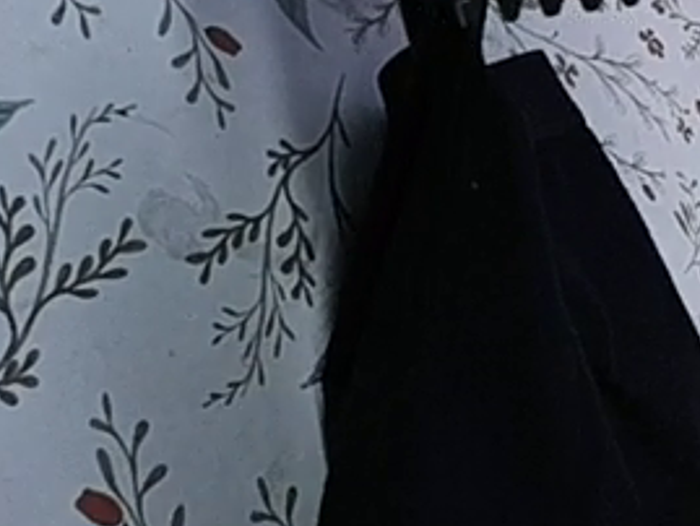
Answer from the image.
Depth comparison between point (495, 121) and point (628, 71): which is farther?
point (628, 71)
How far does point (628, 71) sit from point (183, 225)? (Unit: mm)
228 mm
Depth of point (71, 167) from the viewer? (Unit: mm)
203 mm
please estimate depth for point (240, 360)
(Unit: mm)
210 mm
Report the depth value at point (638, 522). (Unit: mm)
250 mm
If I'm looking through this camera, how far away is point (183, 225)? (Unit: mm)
214 mm
